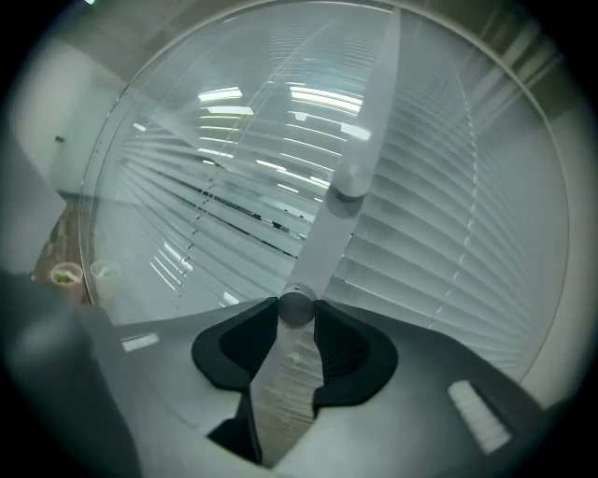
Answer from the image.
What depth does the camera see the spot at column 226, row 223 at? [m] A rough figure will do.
0.17m from the camera.
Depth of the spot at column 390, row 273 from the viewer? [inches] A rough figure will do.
The depth is 5in.
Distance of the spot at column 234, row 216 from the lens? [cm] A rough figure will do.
16cm, roughly.
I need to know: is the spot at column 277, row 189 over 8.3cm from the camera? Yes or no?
yes
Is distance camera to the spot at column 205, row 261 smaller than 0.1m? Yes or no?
no
